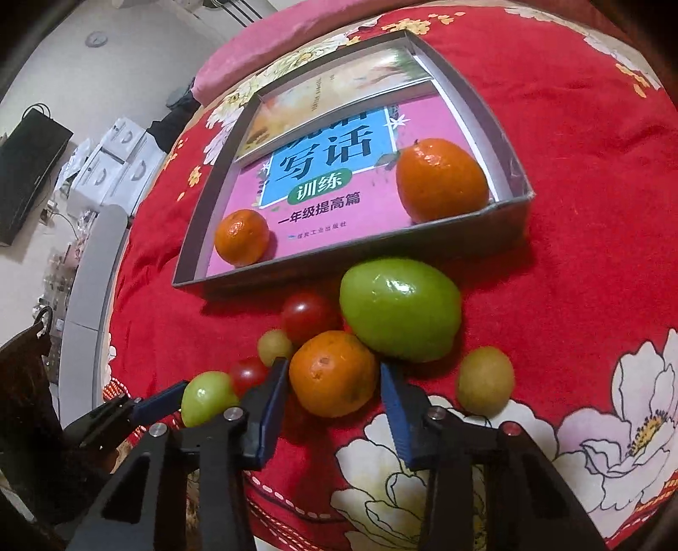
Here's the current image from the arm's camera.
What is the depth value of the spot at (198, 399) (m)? about 0.137m
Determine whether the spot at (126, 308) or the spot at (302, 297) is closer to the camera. the spot at (302, 297)
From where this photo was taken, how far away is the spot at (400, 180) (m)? about 0.101m
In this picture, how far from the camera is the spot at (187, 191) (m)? about 0.291m
